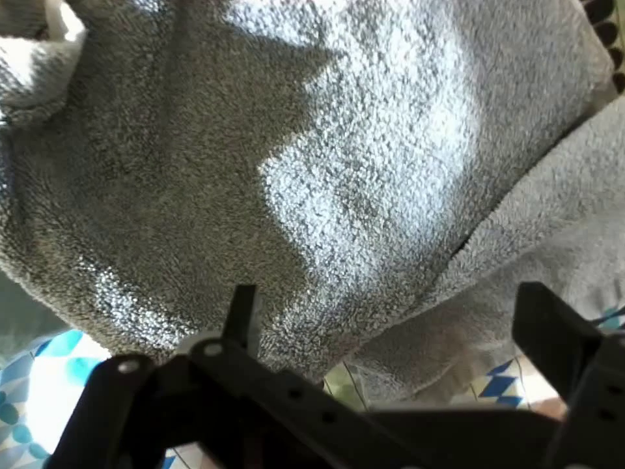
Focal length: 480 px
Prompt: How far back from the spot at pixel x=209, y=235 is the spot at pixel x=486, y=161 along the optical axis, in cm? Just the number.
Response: 4.8

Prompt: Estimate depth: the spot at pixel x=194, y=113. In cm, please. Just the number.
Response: 23.8

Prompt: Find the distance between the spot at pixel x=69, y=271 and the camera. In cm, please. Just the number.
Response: 20.3

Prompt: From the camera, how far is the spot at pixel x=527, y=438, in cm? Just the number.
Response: 8.8

